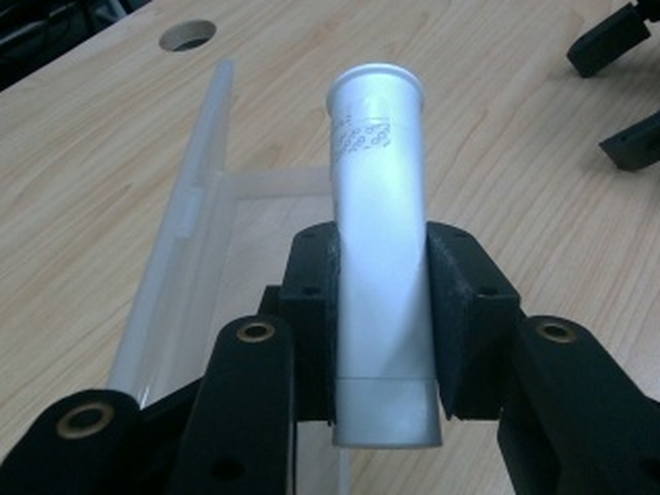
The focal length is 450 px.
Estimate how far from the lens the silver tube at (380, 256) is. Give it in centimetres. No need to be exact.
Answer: 10 cm
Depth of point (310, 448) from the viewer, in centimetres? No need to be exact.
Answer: 17 cm
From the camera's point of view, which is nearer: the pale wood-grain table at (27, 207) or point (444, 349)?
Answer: point (444, 349)
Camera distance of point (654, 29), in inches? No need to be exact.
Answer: 12 in
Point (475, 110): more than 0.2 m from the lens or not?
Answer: yes
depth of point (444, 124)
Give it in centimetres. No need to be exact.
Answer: 27 cm
